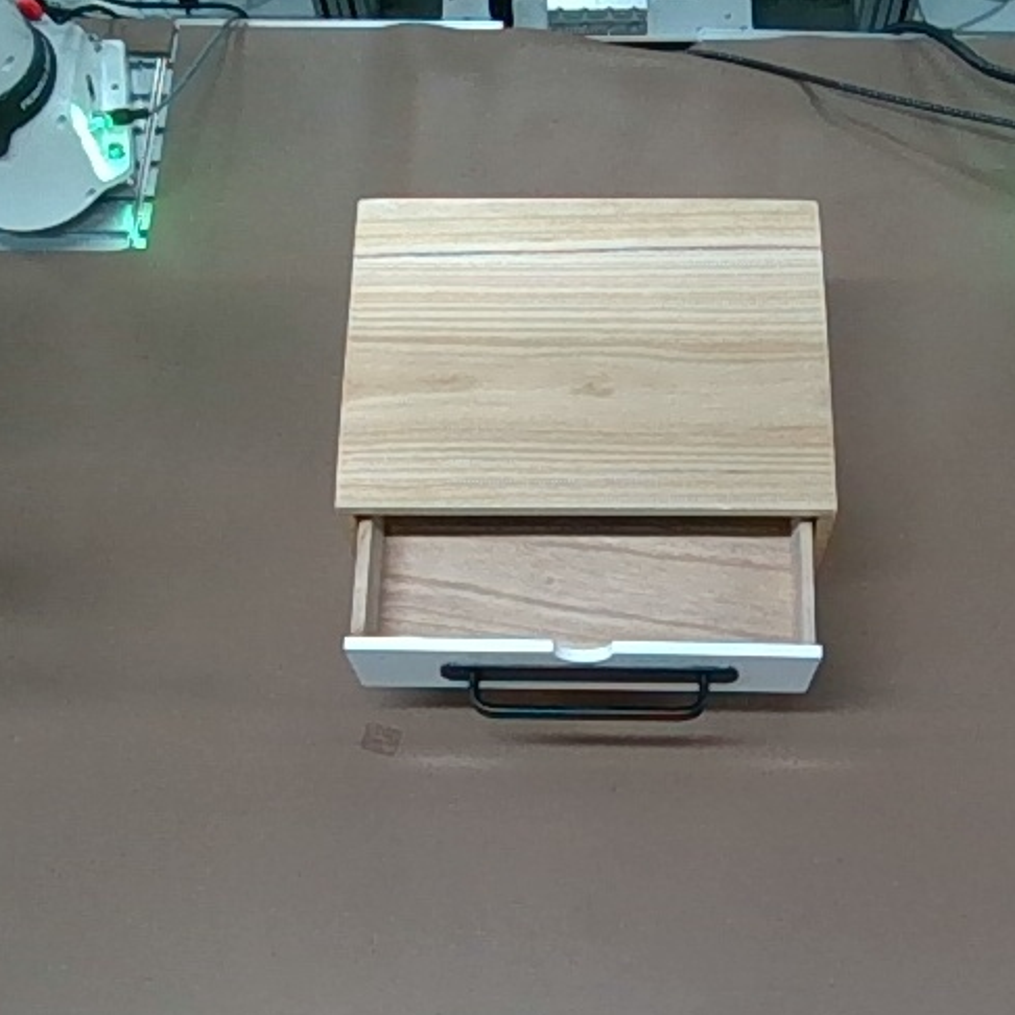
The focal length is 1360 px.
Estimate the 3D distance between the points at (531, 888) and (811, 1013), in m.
0.236
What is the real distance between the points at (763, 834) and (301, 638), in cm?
41.6
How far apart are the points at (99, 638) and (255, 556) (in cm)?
14.6
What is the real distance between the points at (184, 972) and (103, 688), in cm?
25.0
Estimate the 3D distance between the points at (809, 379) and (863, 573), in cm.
23.7
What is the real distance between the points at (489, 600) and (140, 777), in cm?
33.1
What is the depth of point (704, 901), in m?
1.067
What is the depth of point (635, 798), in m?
1.096
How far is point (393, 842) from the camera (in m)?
1.083
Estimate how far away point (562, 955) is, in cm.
105.3
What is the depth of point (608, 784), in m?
1.101
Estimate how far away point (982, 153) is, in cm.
129.8
